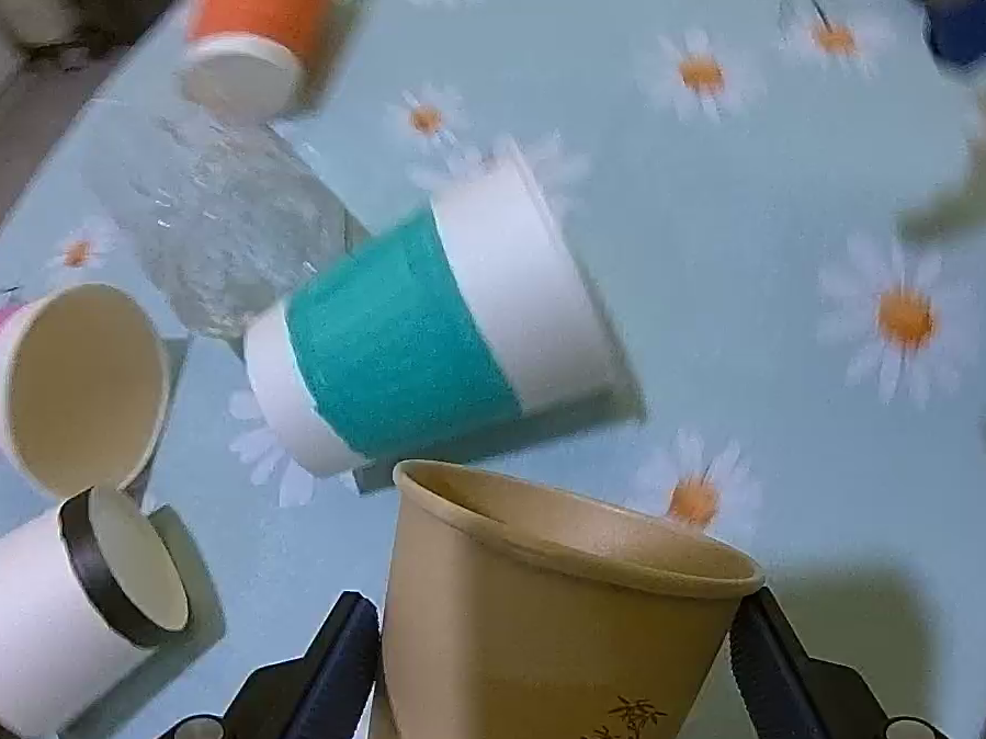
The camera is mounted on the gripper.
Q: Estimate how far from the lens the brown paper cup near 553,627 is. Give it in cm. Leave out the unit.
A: 8.9
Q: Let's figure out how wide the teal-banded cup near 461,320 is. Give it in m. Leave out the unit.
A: 0.058
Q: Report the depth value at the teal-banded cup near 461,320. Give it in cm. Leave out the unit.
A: 15.9
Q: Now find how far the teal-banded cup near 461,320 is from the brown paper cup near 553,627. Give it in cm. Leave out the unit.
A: 9.1
